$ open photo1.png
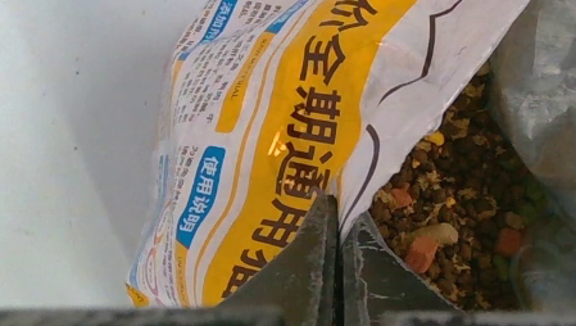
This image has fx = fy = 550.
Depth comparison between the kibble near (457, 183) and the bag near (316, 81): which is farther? The kibble.
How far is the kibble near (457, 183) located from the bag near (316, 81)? Roughly 5.7 inches.
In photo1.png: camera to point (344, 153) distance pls Roughly 5.7 inches.
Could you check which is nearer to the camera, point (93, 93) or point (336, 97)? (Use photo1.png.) Point (336, 97).
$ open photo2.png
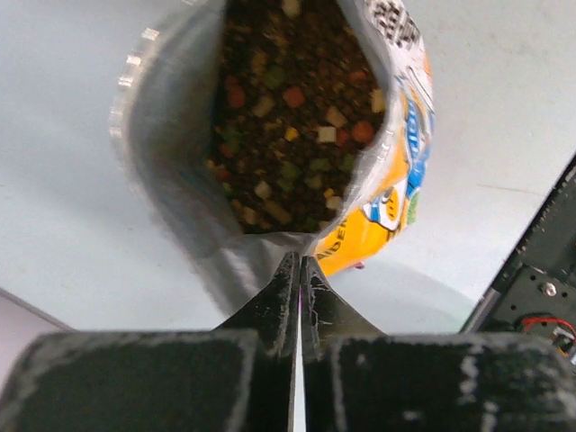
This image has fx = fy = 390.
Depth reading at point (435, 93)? Roughly 16.4 inches.
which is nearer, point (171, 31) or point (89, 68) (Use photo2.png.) Point (171, 31).
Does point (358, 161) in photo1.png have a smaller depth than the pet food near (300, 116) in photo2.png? Yep.
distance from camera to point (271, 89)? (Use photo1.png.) Roughly 6.9 inches.
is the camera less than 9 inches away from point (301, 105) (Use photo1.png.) Yep.
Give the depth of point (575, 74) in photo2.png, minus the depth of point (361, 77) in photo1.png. 9.5 inches.
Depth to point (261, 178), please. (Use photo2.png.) Roughly 12.5 inches.
